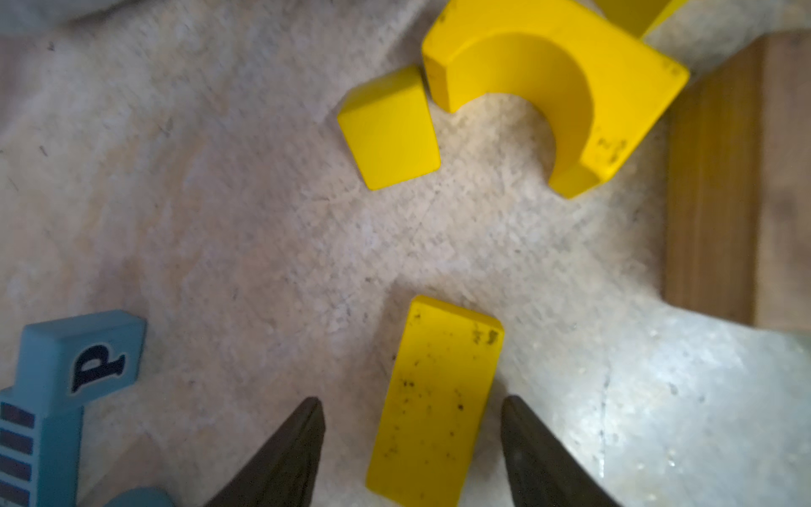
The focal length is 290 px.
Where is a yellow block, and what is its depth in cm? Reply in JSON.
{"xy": [452, 342], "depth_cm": 8.8}
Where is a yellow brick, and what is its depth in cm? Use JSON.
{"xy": [542, 51], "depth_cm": 7.5}
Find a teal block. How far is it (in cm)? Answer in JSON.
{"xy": [80, 354], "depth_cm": 10.5}
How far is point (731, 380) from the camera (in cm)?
8.5
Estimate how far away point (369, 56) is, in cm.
10.9
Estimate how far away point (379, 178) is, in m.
0.102
